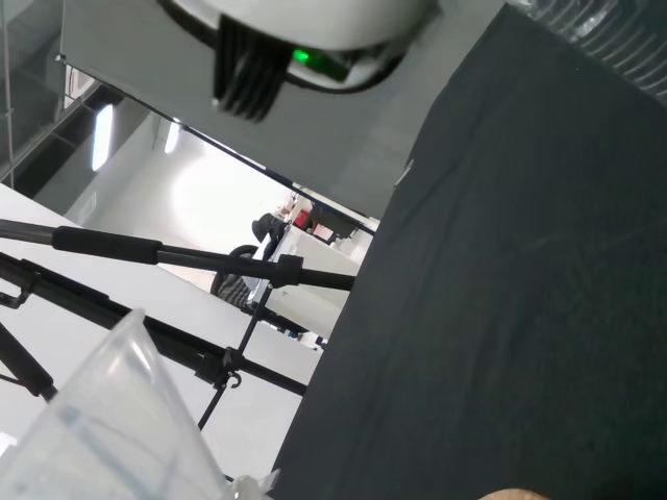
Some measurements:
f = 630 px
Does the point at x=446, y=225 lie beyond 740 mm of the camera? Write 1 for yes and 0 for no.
0
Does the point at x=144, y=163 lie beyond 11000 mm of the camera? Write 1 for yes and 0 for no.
0
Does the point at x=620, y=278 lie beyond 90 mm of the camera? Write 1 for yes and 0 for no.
1
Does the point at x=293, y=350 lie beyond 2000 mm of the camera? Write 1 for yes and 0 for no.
1
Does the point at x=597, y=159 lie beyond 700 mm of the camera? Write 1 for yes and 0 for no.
0
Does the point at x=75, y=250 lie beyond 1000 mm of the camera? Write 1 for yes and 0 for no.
0
